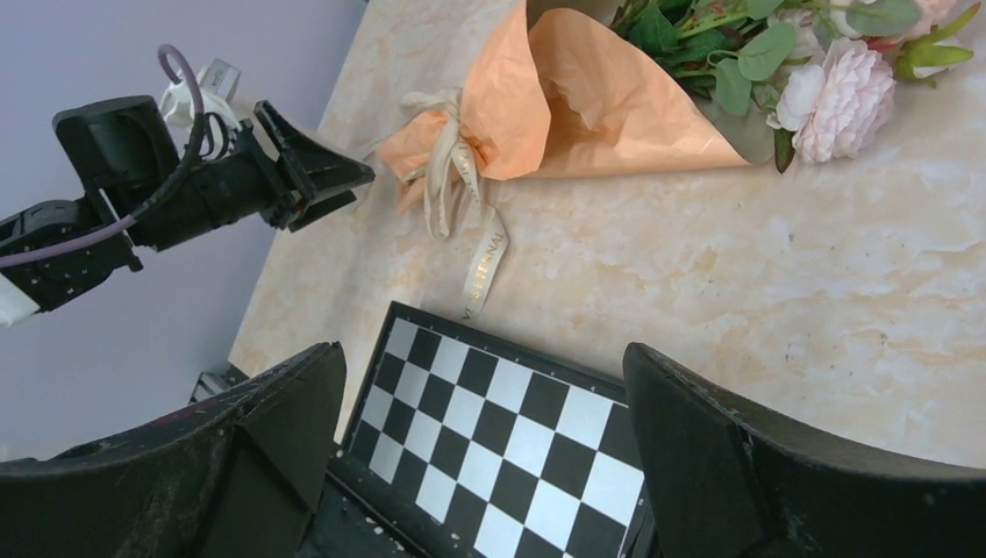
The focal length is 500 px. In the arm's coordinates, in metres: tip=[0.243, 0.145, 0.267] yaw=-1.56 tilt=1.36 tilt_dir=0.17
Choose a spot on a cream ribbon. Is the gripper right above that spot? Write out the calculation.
Cream ribbon: at (450, 156)
Going straight down, the gripper lands at: (714, 441)
Offset right in the picture ≈ -0.190 m
Offset up in the picture ≈ 0.287 m
Picture right, in the arm's axes = (cos(yaw), sin(yaw)) = (cos(-1.56), sin(-1.56)) = (0.011, -1.000)
Picture up, in the arm's axes = (-sin(yaw), cos(yaw)) = (1.000, 0.011)
Move = offset right · picture right + offset up · picture up = -0.190 · (0.011, -1.000) + 0.287 · (1.000, 0.011) = (0.285, 0.193) m
Goal = tip + move = (0.243, 0.145) + (0.285, 0.193) = (0.528, 0.338) m
Length of the move = √(0.285² + 0.193²) = 0.344 m
Lined up (within 0.02 m)? 0.344 ≥ 0.02, so no
